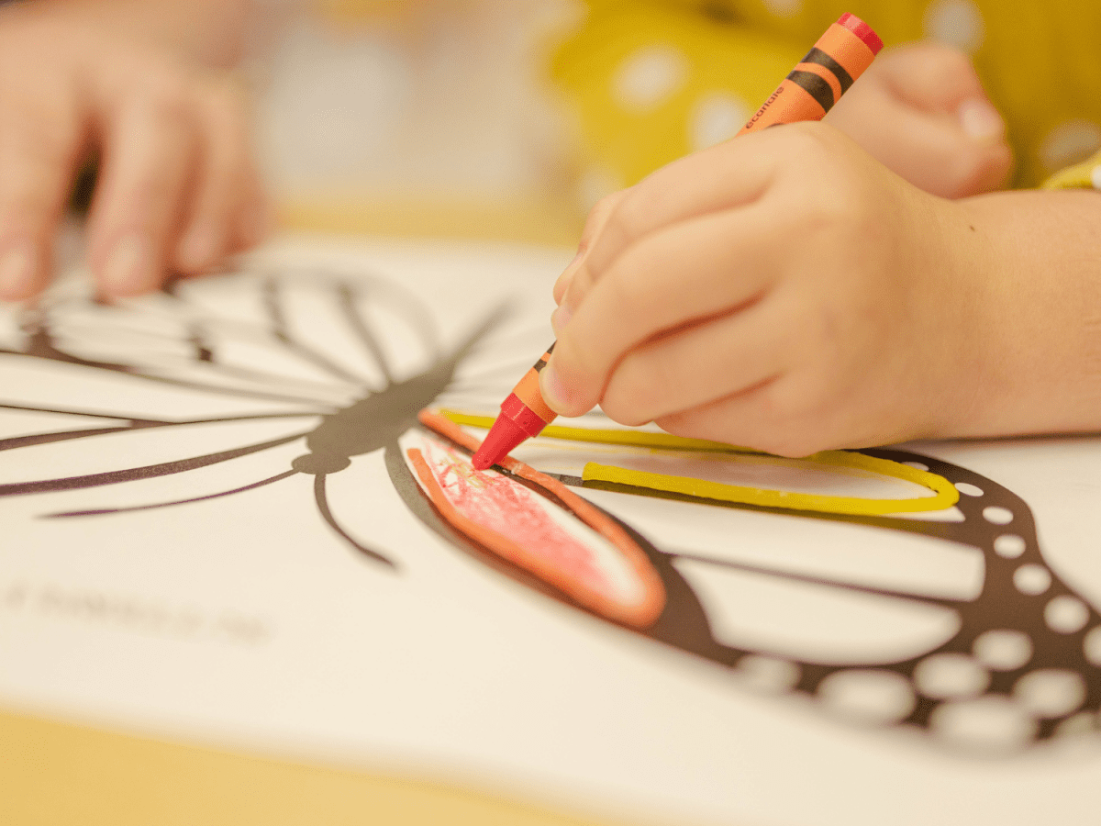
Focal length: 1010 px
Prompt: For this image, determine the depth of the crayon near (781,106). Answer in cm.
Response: 15.1 cm

